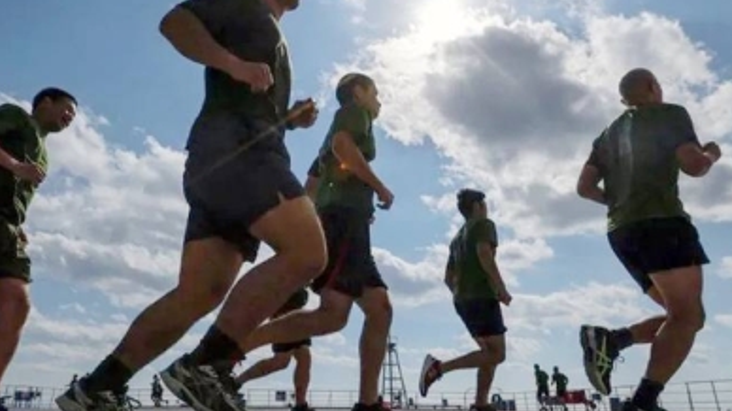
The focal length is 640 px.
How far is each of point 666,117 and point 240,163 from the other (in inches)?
129

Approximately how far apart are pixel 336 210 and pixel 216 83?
90.8 inches

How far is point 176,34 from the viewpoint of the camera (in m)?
2.73

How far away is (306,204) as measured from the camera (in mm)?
2729

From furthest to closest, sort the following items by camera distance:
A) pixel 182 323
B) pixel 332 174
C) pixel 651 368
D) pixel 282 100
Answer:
pixel 332 174 > pixel 651 368 > pixel 282 100 > pixel 182 323

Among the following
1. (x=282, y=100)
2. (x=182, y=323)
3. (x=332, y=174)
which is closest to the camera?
(x=182, y=323)

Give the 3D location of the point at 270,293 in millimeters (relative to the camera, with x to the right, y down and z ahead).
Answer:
(-412, 376, 2697)

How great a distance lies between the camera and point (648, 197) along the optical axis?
14.6 ft

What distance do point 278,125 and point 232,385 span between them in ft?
3.97

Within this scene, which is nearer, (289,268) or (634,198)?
(289,268)

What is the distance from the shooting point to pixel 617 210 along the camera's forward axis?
4606 mm

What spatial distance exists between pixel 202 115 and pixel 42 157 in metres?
2.58

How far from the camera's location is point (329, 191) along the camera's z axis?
5130 mm

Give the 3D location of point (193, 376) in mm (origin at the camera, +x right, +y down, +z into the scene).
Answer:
(-755, 744, 2692)

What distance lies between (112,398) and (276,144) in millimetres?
1308

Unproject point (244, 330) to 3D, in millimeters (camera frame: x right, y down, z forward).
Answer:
(-530, 543, 2706)

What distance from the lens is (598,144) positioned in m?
5.01

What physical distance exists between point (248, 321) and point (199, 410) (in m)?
0.46

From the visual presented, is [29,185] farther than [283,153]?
Yes

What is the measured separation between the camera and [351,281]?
4.84m

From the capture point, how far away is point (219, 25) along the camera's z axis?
9.43 ft

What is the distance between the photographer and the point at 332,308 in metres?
4.78

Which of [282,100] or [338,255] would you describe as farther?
[338,255]
